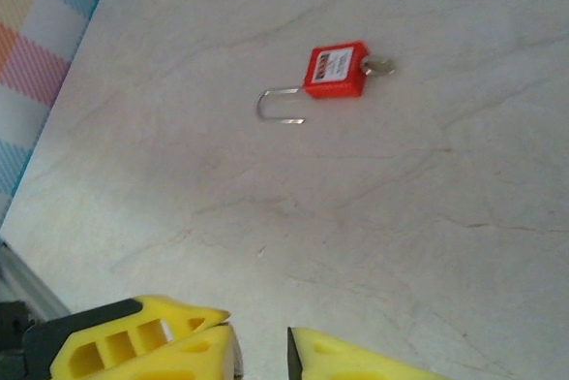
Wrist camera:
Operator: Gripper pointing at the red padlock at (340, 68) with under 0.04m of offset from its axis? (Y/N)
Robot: N
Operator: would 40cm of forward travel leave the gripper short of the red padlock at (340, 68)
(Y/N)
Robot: N
